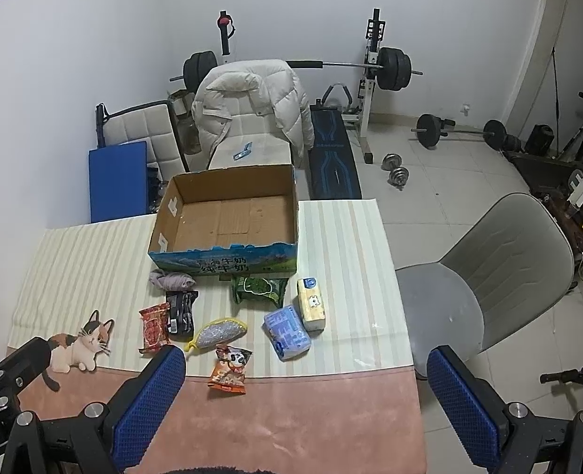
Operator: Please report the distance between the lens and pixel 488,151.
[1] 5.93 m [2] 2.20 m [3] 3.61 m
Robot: 2
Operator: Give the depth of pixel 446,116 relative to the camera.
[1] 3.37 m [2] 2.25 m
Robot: 2
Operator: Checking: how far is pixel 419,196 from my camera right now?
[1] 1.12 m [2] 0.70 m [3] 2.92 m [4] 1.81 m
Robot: 4
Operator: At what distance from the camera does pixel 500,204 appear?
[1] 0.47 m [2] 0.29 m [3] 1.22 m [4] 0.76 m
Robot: 4
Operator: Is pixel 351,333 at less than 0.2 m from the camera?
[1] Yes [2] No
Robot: 2
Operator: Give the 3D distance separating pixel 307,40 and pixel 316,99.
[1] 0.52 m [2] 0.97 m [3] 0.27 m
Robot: 1
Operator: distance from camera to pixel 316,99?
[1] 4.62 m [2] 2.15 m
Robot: 2
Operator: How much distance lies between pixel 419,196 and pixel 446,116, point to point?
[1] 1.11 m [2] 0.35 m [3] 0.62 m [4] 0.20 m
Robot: 1
